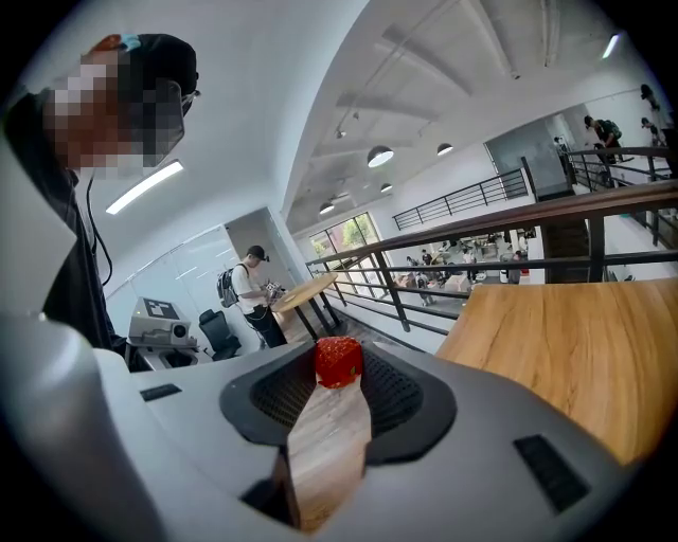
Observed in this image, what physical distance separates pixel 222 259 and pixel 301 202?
3.137 meters

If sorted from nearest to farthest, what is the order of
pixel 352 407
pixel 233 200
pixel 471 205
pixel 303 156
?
pixel 352 407 → pixel 303 156 → pixel 233 200 → pixel 471 205

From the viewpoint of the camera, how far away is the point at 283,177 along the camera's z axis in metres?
1.774

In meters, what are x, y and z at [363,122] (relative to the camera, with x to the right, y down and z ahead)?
(0.501, -2.936, 2.523)

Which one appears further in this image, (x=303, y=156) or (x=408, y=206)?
(x=408, y=206)

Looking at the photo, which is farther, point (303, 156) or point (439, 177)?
point (439, 177)

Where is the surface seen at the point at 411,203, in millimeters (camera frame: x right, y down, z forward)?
(2711, -2436, 5442)

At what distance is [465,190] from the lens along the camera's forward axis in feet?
11.977

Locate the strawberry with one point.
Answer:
[337,362]

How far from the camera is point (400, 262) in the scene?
231.77 inches

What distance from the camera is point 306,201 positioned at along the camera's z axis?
464.9 cm

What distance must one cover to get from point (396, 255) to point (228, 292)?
218.06 inches

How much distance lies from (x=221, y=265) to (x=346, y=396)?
242.1 centimetres

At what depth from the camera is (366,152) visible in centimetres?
360.0

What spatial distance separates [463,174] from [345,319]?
5.036m

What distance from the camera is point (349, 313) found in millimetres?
2097

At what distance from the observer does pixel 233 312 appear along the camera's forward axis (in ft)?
6.804

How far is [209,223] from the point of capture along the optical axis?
2076 millimetres
